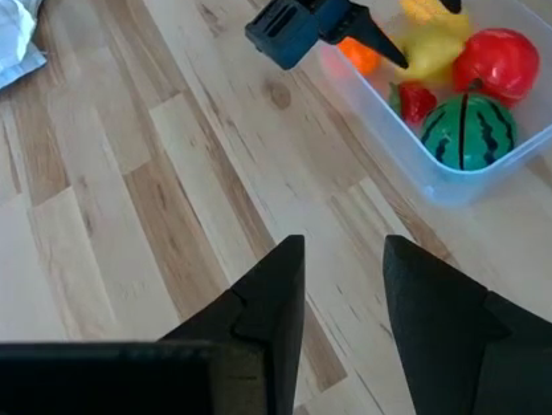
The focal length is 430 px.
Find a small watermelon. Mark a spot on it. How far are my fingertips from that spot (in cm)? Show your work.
Where the fingertips would meet: pixel (353, 258), depth: about 11.0 cm
Small watermelon: pixel (470, 126), depth: about 27.6 cm
Forward = object depth - fingertip depth = 27.6 - 11.0 = 16.6 cm
Right of the fingertips: about 9.1 cm
Down from the fingertips: about -5.6 cm
Straight-line distance = sqrt(forward^2 + right^2 + down^2) = sqrt(16.6^2 + 9.1^2 + (-5.6)^2) = 19.7 cm
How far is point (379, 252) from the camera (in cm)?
30.6
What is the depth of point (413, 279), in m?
0.082
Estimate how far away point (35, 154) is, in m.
0.390
